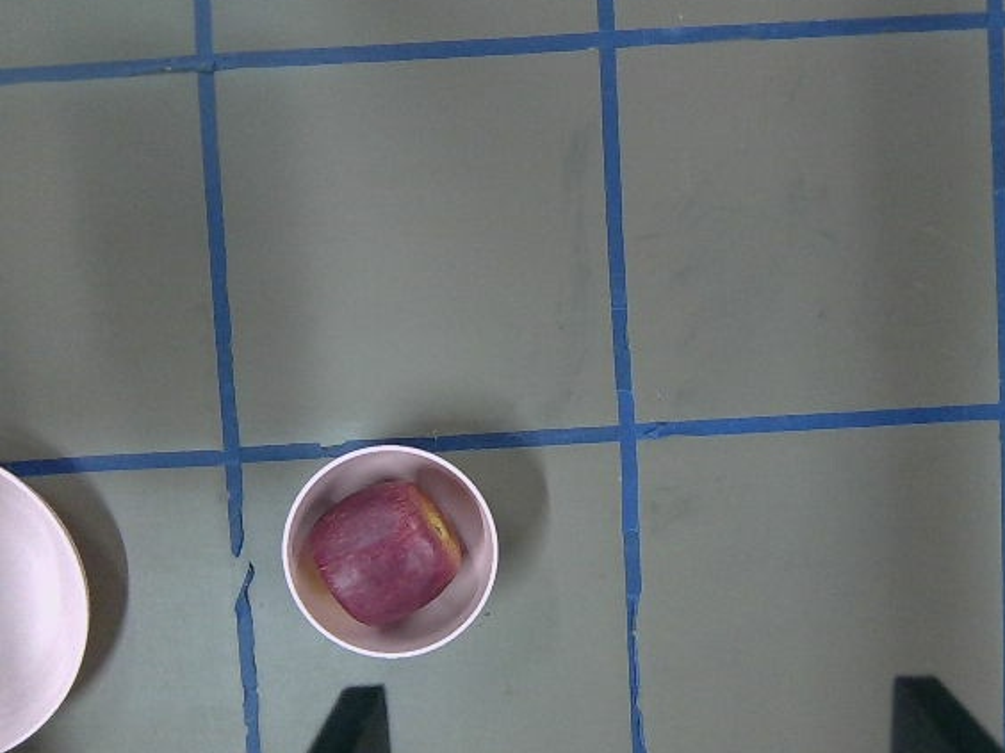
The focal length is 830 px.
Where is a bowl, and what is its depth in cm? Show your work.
Location: (446, 618)
Endpoints: (390, 445), (390, 657)
Size in pixels = 657 - 445 = 212 px
Real size ≈ 11.9 cm
Distance from the camera = focal length * real size / size in pixels = 830 * 11.9 / 212 = 46.6 cm
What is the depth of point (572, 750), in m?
0.521
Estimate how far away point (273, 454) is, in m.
0.509
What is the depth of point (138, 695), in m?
0.515
